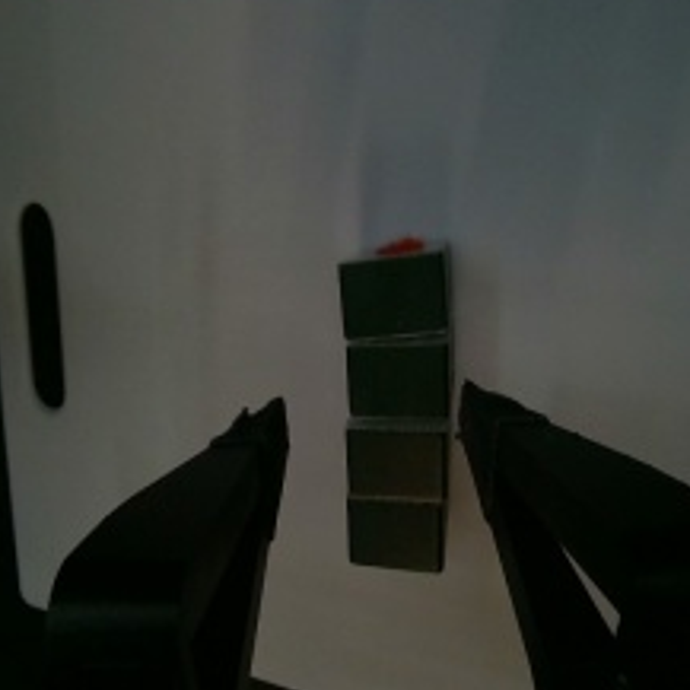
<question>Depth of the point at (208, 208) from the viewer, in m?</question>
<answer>The depth is 0.224 m.</answer>
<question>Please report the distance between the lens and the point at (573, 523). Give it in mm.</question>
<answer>85 mm or so.</answer>
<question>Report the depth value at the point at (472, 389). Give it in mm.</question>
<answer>139 mm, roughly.</answer>
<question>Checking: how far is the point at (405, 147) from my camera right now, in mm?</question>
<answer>That's 196 mm.</answer>
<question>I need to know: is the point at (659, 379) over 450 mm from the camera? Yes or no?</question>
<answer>no</answer>
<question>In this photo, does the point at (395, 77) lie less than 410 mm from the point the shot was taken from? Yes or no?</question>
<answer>yes</answer>
